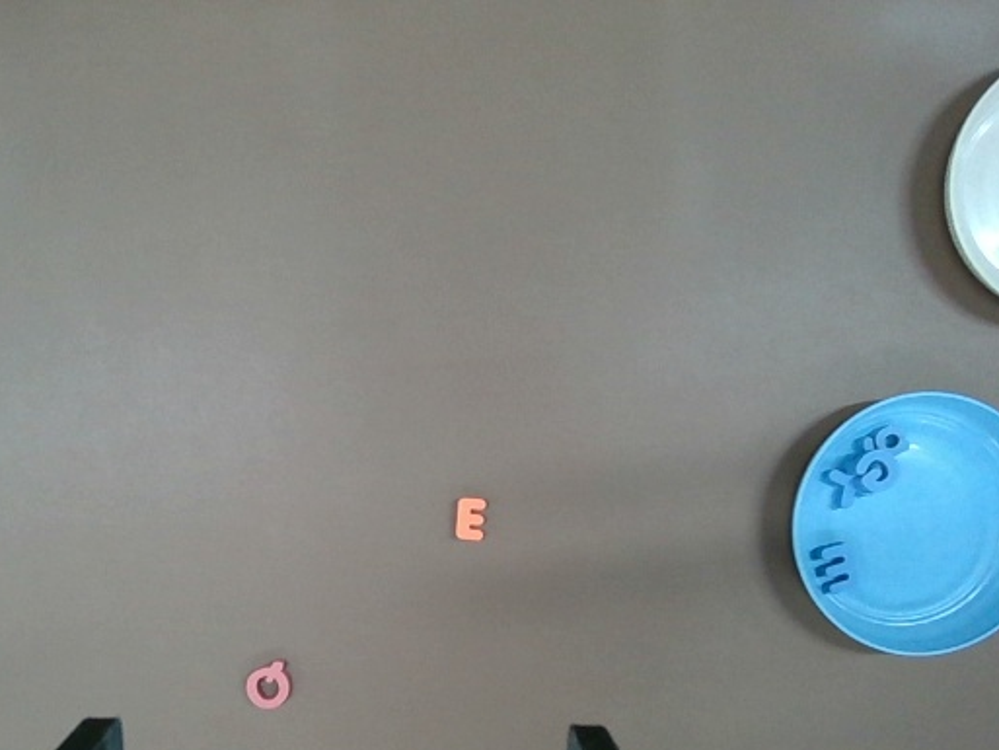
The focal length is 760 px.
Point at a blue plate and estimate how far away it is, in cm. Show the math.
Pixel: (904, 491)
Endpoints: (901, 396), (901, 653)
Size in the image = 653 - 396 = 257 px
True size ≈ 19.4 cm
Distance = focal length × true size / size in the image = 760 × 19.4 / 257 = 57.4 cm
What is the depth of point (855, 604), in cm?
57.5
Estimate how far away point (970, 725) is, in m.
0.593
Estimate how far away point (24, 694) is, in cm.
58.4
